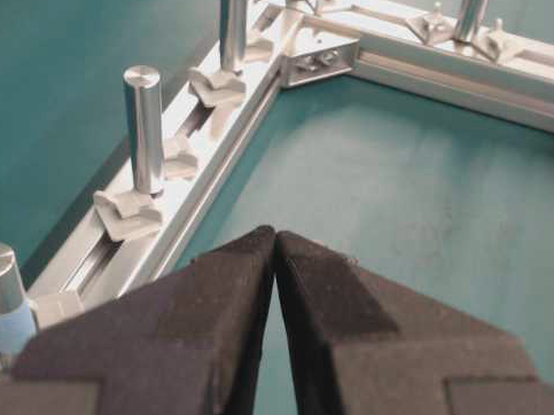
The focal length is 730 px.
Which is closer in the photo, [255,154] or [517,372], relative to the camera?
[517,372]

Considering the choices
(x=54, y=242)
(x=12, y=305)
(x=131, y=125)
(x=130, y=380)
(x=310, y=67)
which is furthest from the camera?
(x=310, y=67)

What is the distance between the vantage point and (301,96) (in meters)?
0.370

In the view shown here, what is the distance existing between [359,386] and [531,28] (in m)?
0.408

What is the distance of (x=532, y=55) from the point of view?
36.9 centimetres

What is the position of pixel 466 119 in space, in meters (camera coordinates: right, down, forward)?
(0.095, -0.044, 0.369)

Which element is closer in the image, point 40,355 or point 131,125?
point 40,355

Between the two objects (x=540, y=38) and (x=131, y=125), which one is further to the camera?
(x=540, y=38)

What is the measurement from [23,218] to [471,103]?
0.223 m

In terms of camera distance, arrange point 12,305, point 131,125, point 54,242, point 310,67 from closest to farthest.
point 12,305, point 131,125, point 54,242, point 310,67

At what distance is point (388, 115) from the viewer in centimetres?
36.6

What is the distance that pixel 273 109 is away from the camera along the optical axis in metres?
0.360

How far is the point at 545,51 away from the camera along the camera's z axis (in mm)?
371

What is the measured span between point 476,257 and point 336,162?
7.7 cm

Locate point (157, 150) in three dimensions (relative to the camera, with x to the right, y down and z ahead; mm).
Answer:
(-42, -20, 258)

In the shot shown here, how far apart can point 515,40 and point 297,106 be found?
0.117 meters

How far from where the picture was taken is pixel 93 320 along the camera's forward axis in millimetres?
85

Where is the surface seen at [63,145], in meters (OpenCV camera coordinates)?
(-0.097, -0.029, 0.330)

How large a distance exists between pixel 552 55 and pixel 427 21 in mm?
64

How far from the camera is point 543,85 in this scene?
1.173ft

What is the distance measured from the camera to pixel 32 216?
30.0 cm

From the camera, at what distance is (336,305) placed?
0.307ft
